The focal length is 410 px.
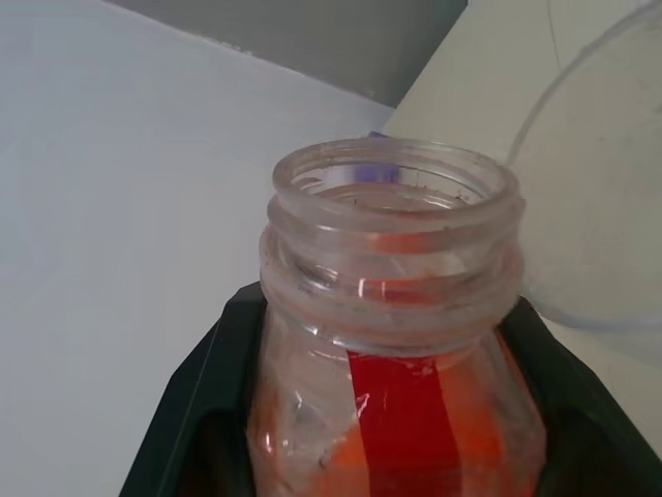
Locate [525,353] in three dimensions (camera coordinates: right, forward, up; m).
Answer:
(0.032, 0.066, -0.017)

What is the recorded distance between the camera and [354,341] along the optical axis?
0.208 feet

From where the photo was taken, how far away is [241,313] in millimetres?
71

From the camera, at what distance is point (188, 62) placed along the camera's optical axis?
2.175 feet

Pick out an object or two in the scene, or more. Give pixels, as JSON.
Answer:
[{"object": "drink", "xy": [485, 440]}]

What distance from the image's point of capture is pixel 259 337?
6.8cm

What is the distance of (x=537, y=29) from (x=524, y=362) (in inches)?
16.05

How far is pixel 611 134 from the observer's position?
0.259 meters

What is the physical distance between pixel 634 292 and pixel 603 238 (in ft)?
0.132

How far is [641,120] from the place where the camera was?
0.791ft

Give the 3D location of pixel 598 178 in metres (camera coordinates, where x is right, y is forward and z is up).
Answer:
(0.174, 0.264, 0.047)

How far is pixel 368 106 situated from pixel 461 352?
783 millimetres

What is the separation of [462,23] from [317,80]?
0.304 m

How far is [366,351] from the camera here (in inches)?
2.47

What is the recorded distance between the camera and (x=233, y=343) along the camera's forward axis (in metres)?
0.066
